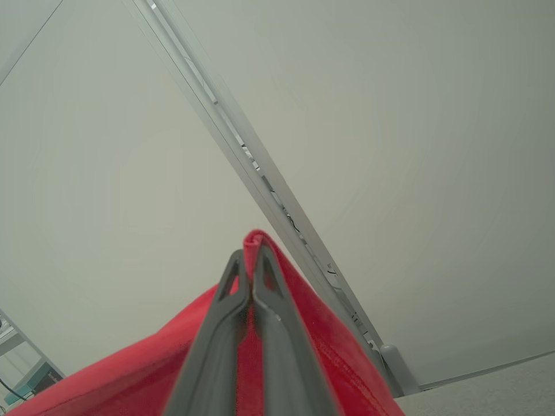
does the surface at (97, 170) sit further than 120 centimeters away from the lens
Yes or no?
no
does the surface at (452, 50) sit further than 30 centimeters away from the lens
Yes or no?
yes
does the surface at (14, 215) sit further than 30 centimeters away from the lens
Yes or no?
yes
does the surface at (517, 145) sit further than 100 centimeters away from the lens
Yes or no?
no
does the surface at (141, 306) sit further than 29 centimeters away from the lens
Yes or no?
yes
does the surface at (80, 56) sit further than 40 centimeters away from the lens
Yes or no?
yes
